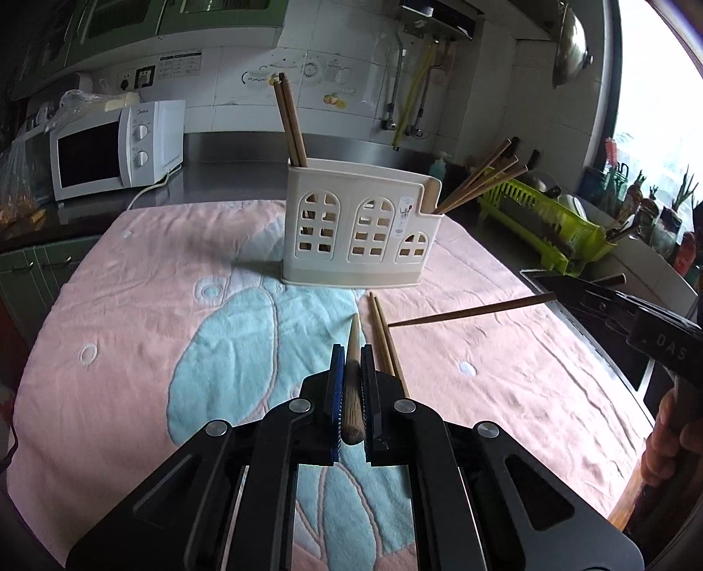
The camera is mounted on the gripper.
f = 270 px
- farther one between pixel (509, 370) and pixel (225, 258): Pixel (225, 258).
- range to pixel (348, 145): 103.3 centimeters.
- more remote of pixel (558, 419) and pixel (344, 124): Pixel (344, 124).
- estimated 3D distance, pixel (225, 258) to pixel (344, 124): 90.5 centimeters.
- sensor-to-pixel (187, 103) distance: 70.8 centimeters.
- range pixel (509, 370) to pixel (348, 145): 104.1 centimeters.
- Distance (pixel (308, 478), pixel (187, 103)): 115.4 centimeters.
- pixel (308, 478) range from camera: 15.6 centimeters.
